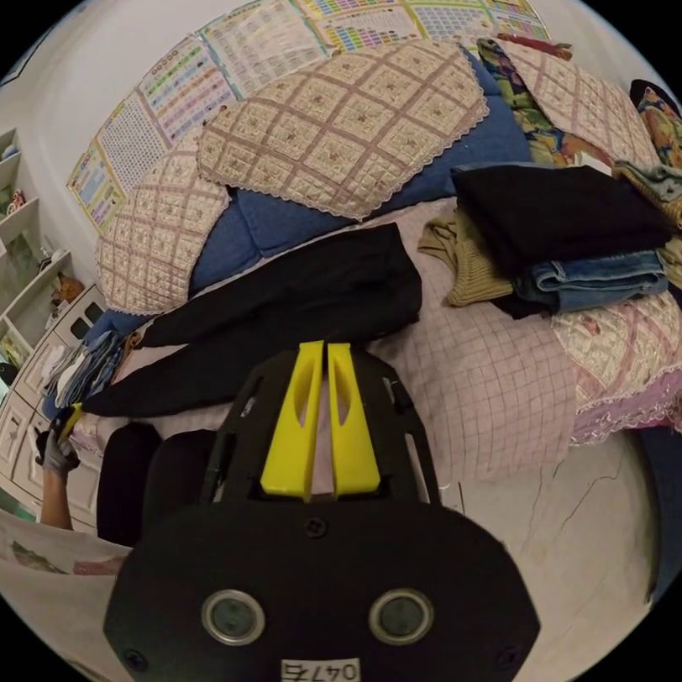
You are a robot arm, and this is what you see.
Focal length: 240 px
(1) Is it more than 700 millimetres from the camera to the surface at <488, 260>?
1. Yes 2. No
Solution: 2
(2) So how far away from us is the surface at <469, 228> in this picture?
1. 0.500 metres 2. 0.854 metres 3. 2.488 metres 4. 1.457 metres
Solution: 1
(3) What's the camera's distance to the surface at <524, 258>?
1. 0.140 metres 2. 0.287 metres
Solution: 2
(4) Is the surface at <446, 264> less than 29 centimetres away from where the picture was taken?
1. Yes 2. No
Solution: 2
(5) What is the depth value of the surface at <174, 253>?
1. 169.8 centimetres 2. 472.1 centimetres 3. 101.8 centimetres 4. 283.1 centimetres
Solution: 3
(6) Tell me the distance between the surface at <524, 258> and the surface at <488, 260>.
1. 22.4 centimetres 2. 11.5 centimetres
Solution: 2
